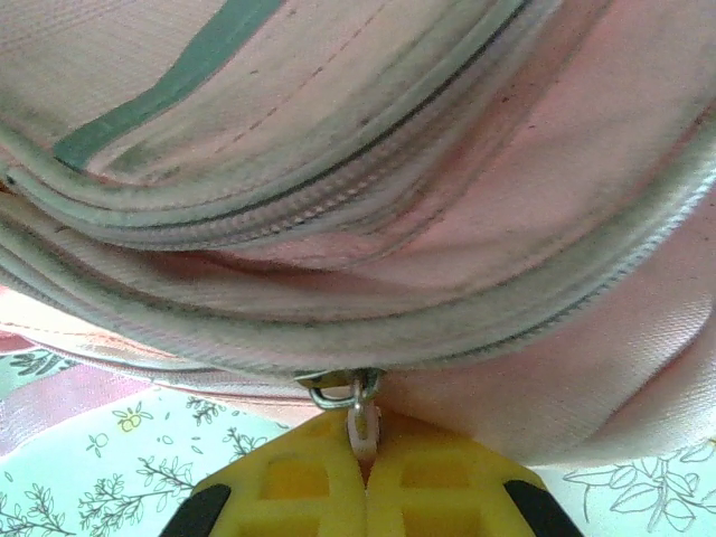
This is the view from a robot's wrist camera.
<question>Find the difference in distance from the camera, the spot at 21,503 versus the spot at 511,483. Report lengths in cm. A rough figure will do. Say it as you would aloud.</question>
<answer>twelve centimetres</answer>
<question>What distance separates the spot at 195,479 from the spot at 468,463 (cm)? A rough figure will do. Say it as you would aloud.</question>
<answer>fifteen centimetres</answer>
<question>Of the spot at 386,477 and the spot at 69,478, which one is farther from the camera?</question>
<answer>the spot at 69,478</answer>
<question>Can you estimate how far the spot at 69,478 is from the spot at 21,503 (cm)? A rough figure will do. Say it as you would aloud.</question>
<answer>two centimetres</answer>
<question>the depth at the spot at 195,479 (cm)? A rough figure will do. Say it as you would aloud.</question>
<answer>eighteen centimetres</answer>
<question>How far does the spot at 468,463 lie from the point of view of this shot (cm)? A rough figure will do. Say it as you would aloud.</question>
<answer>seven centimetres</answer>
